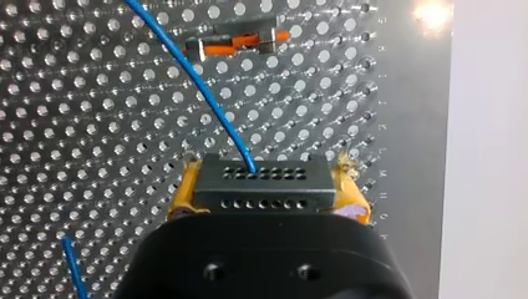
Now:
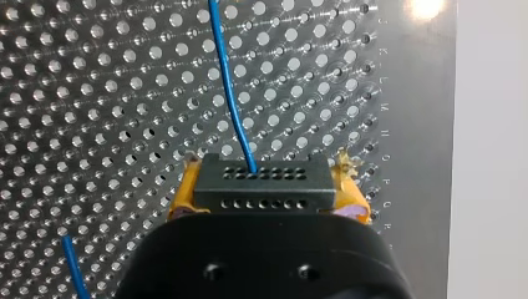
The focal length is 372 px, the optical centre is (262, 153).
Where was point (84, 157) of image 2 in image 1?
[82, 167]
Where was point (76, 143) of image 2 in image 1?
[75, 155]
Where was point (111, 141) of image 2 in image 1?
[107, 154]
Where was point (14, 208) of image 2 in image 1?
[17, 213]
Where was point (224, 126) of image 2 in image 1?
hidden
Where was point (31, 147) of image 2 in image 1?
[34, 157]
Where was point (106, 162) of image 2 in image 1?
[102, 173]
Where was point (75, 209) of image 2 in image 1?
[73, 215]
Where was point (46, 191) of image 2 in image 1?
[47, 197]
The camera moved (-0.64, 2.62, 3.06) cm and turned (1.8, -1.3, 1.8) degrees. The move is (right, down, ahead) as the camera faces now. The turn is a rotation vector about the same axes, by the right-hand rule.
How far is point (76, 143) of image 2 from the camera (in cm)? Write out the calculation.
Same point in image 1: (75, 155)
Lens distortion: small
Without the rotation = (75, 155) rotated by (-1.8, 1.3, -1.8) degrees = (86, 172)
Parallax in y = 172 − 143 = 29 px
Pixels from centre = 172 − 153 = 19 px
Depth = (focal length × move down − pixels from centre × move ahead) / parallax = (372 × 2.62 − 19 × 3.06) / 29 = (974.64 − 58.14) / 29 = 916.5 / 29 = 31.6 cm
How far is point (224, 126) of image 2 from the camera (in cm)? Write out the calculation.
Same point in image 1: hidden, so can't triangulate
Estimated depth ≈ 29.3 cm
